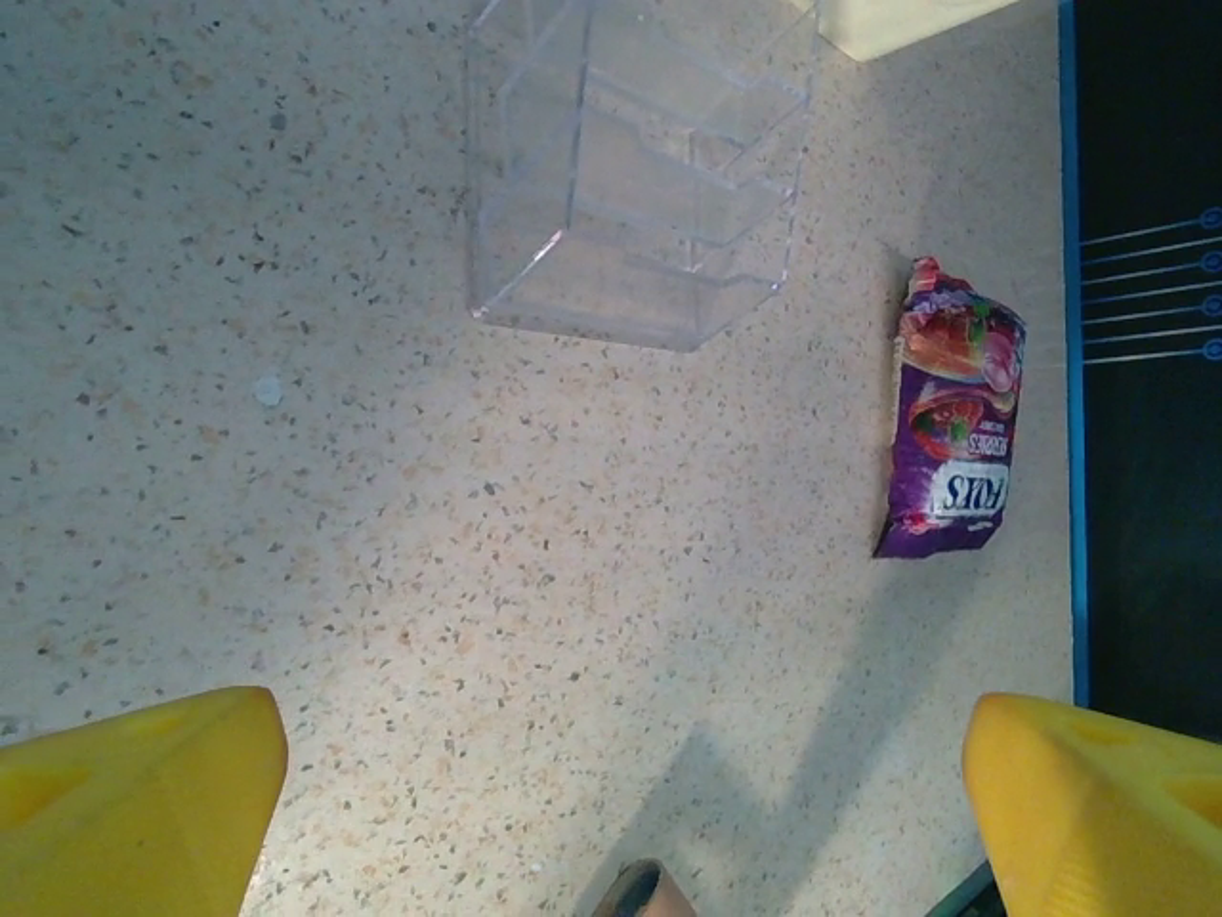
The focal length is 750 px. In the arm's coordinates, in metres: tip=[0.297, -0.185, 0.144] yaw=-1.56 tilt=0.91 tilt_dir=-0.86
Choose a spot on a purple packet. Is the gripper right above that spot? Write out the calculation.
Purple packet: at (949, 411)
Going straight down, the gripper lands at: (258, 614)
Gap right in the image ≈ 0.333 m
Gap up in the image ≈ 0.077 m
Image right, in the arm's axes = (cos(yaw), sin(yaw)) = (cos(-1.56), sin(-1.56)) = (0.011, -1.000)
Image up, in the arm's axes = (-sin(yaw), cos(yaw)) = (1.000, 0.011)
Move = gap right × image right + gap up × image up = 0.333 × (0.011, -1.000) + 0.077 × (1.000, 0.011) = (0.081, -0.332) m
Target = tip + move = (0.297, -0.185) + (0.081, -0.332) = (0.378, -0.517) m
Distance to move = √(0.081² + (-0.332)²) = 0.342 m
Lined up (within 0.02 m)? 0.342 ≥ 0.02, so no
